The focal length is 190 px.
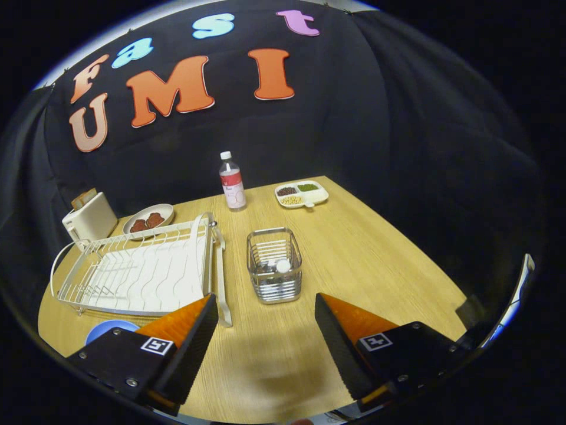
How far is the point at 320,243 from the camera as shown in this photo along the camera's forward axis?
376mm

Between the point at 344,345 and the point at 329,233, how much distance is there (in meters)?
0.342

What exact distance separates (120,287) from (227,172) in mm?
409

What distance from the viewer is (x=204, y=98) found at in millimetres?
520

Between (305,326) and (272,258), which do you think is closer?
(305,326)

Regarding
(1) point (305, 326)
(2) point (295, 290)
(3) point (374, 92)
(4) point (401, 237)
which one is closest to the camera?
(1) point (305, 326)

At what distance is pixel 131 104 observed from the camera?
43.5cm

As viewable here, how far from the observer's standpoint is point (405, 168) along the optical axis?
646 millimetres

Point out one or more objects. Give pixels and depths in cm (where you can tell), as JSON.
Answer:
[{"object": "wooden worktop", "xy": [381, 265], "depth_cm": 29.8}, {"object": "blue plate", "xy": [99, 330]}, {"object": "toaster", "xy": [89, 219]}, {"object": "bottle", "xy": [232, 182], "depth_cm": 48.3}, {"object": "wire basket", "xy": [274, 265]}, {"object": "white dish rack", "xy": [140, 271], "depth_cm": 30.8}]

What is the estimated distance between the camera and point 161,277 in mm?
298

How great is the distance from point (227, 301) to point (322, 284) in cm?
15.0

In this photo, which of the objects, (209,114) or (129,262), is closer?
(129,262)

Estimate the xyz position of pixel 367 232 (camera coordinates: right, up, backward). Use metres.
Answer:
(0.188, -0.048, -0.397)

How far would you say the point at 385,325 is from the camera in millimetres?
80

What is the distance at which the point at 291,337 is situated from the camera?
7.67 inches

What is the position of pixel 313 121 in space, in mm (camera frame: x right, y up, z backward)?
(124, 390, -648)

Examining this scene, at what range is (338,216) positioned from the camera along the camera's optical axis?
0.464m

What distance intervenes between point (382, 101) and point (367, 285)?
2.541 feet
